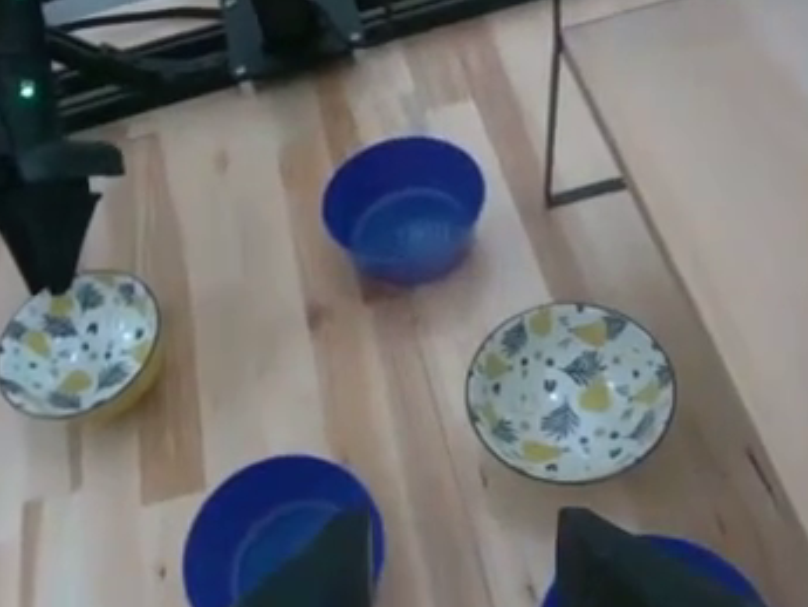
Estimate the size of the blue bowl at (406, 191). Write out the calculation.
Physical span ~ 11.1 cm
Edge pixels: (328, 183), (471, 229)
Span in pixels = sqrt((471 - 328)**2 + (229 - 183)**2) = 150 px
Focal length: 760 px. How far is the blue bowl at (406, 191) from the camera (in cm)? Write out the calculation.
Depth = focal length * physical span / span in pixels = 760 * 11.1 / 150 = 56.2 cm
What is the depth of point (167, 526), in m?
0.497
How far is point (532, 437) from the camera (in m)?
0.476
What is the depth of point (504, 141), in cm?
61.1
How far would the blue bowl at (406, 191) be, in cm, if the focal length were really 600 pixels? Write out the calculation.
Depth = focal length * physical span / span in pixels = 600 * 11.1 / 150 = 44.4 cm
